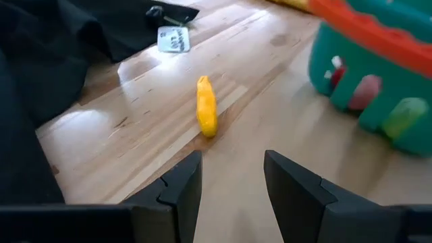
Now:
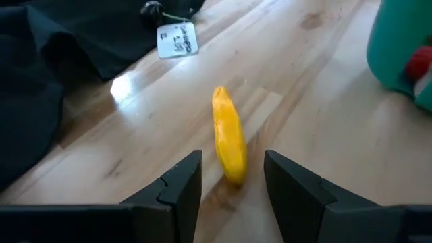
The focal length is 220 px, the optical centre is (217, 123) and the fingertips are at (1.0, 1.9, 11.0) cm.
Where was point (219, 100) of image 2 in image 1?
[202, 84]
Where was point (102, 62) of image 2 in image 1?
[114, 48]
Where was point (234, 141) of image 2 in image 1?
[210, 110]
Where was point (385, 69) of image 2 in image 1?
[319, 79]
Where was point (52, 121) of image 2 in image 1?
[76, 85]
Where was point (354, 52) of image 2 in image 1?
[303, 66]
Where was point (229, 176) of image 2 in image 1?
[204, 132]
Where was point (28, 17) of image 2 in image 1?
[59, 5]
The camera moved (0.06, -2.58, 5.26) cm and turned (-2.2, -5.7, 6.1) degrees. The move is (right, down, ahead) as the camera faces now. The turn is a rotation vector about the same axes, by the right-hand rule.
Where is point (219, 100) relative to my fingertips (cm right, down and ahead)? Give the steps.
Same point in image 1: (202, 84)
Lens distortion: small
Without the rotation = (202, 84) rotated by (2.2, 5.7, -6.1) degrees = (219, 76)
Shift in y = 76 - 100 = -24 px
Pixels from centre = 76 - 123 = -47 px
Depth = (focal length * move down - pixels from centre * move ahead) / shift = (220 * (-2.58) - (-47) * 5.26) / (-24) = (-567.6 - (-247.22)) / (-24) = -320.38 / (-24) = 13.3 cm
Right of the camera = (x - centre x) * depth / focal length = (219 - 217) * 13.3 / 220 = 0.1 cm
Down from the camera = (y - centre y) * depth / focal length = (100 - 123) * 13.3 / 220 = -1.4 cm
Offset = (right, down, depth) - fingertips = (0.1, -1.4, 13.3) - (1.0, 1.9, 11.0) = (-0.9, -3.3, 2.3) cm
Between the fingers? no
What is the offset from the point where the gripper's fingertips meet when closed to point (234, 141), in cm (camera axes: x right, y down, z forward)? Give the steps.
Same point in image 1: (210, 110)
Lens distortion: small
Without the rotation = (210, 110) rotated by (2.2, 5.7, -6.1) degrees = (230, 101)
Shift in y = 101 - 141 = -40 px
Pixels from centre = 101 - 123 = -22 px
Depth = (focal length * move down - pixels from centre * move ahead) / shift = (220 * (-2.58) - (-22) * 5.26) / (-40) = (-567.6 - (-115.72)) / (-40) = -451.88 / (-40) = 11.3 cm
Right of the camera = (x - centre x) * depth / focal length = (234 - 217) * 11.3 / 220 = 0.9 cm
Down from the camera = (y - centre y) * depth / focal length = (141 - 123) * 11.3 / 220 = 0.9 cm
Offset = (right, down, depth) - fingertips = (0.9, 0.9, 11.3) - (1.0, 1.9, 11.0) = (-0.1, -1.0, 0.3) cm
Between the fingers? maybe
